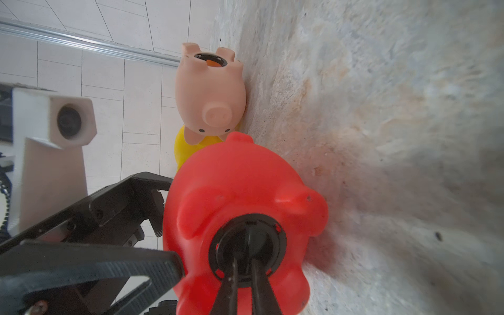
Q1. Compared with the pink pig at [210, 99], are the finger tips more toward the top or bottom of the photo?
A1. Bottom.

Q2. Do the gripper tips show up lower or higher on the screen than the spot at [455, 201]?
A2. Lower.

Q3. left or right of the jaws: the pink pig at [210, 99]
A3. Left.

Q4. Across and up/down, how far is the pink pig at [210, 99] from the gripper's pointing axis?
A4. Left: 1.7 in, up: 2.4 in.

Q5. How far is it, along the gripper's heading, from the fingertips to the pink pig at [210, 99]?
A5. 6.7 in.

